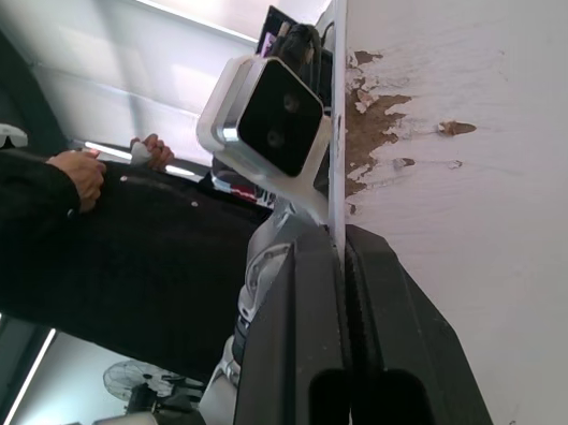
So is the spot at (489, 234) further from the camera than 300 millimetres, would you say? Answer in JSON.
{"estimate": false}
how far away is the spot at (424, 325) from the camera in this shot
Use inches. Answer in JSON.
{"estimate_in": 2.6}
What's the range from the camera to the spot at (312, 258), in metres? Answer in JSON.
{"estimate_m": 0.080}
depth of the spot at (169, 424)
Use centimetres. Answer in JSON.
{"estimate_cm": 35.3}
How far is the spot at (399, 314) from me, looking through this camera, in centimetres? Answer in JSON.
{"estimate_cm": 6.7}
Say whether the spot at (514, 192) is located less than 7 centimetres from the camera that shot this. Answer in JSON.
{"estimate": false}
